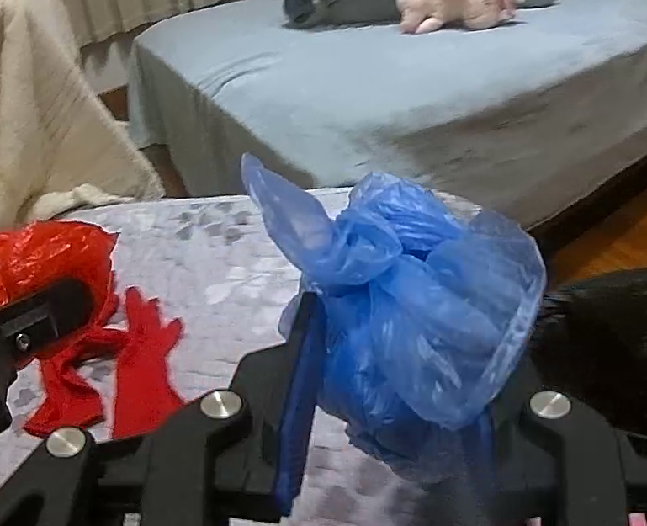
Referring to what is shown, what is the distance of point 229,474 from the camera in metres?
0.075

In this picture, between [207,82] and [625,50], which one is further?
[207,82]

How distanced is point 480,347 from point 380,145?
685 mm

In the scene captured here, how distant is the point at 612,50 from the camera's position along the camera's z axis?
935 millimetres

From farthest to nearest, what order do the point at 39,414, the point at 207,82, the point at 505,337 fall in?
the point at 207,82 → the point at 39,414 → the point at 505,337

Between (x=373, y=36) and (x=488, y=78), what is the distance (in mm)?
451

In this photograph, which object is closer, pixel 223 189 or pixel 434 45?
pixel 434 45

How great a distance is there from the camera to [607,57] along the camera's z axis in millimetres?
919

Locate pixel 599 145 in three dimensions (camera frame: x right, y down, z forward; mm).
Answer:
(601, -245, 989)

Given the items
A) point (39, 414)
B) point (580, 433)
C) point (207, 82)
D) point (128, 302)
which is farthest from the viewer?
point (207, 82)

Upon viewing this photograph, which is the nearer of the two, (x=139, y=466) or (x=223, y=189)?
(x=139, y=466)

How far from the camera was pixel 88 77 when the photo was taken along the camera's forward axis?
2358 millimetres

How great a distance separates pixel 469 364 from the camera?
0.092 meters

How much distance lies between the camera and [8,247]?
16.1 cm

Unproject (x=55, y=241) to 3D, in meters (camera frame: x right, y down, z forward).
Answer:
(-0.096, -0.005, 0.166)

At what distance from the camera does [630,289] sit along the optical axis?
316mm

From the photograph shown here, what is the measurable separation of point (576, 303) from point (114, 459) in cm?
30.7

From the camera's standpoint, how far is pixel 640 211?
3.793 ft

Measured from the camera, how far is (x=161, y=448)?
0.075m

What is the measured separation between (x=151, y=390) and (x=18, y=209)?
0.378 m

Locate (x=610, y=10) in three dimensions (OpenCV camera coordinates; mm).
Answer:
(770, -666, 1112)

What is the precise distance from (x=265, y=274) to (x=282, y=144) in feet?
1.382

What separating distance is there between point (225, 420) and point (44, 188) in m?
0.716
